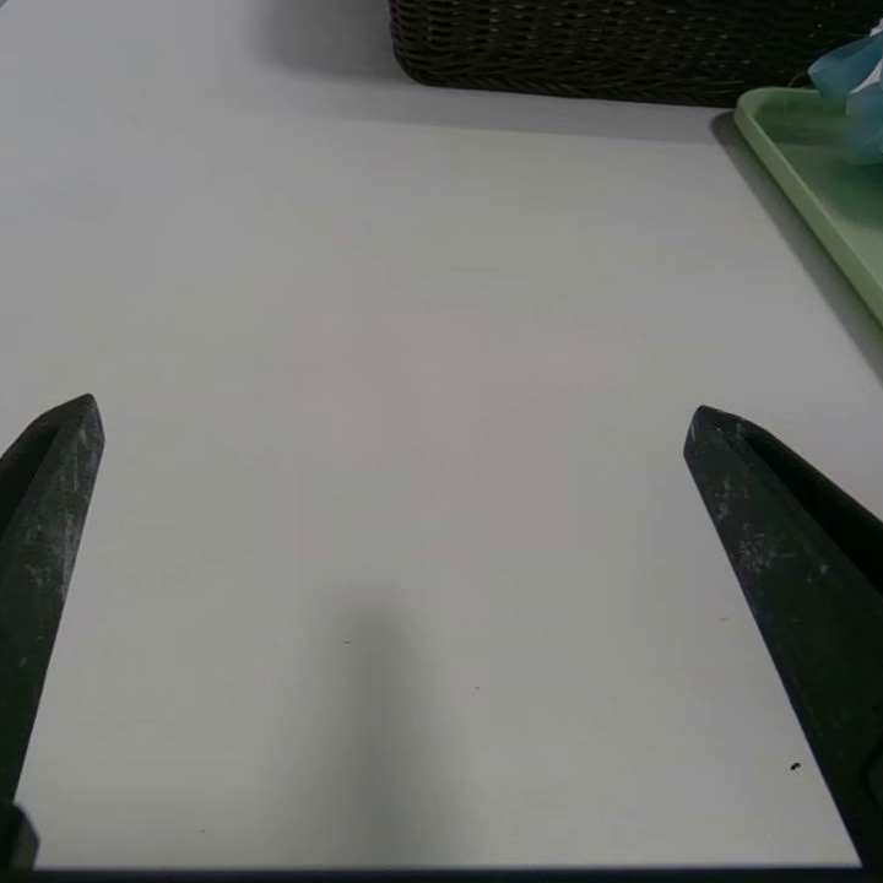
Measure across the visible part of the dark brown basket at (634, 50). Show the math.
True size ≈ 22.1 cm
Edges: (395, 53), (823, 53)
Size in the image = 823 − 395 = 428 px
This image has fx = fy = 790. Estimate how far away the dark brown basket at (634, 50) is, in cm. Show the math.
Distance = focal length × true size / size in the image = 790 × 22.1 / 428 = 40.8 cm
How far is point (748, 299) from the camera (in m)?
0.31
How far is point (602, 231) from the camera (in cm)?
33.8
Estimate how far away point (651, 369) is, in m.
0.28
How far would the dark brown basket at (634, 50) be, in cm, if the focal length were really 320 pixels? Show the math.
Distance = focal length × true size / size in the image = 320 × 22.1 / 428 = 16.5 cm
